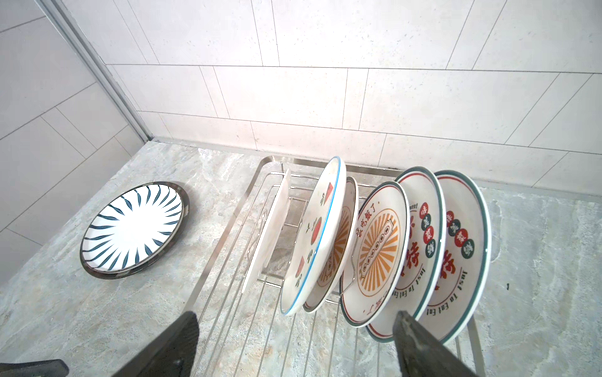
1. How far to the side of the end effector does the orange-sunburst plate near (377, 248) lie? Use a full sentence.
In the left-right direction, the orange-sunburst plate near (377, 248) is displaced from the claw by 12.0 centimeters to the right.
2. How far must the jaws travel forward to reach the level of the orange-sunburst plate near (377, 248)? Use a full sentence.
The remaining forward travel before the fingers are even with the orange-sunburst plate near (377, 248) is 16.2 centimeters.
